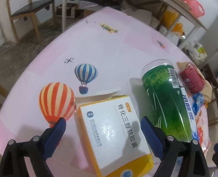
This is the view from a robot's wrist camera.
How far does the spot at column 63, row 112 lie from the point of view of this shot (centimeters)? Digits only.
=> 12.8
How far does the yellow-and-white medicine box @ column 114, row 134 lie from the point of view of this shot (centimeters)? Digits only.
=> 10.6
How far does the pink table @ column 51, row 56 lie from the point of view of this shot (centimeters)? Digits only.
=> 16.7
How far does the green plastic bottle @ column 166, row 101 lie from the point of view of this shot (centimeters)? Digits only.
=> 12.7
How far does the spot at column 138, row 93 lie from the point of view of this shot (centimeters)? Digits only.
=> 18.4
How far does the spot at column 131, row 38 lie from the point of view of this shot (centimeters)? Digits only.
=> 28.3
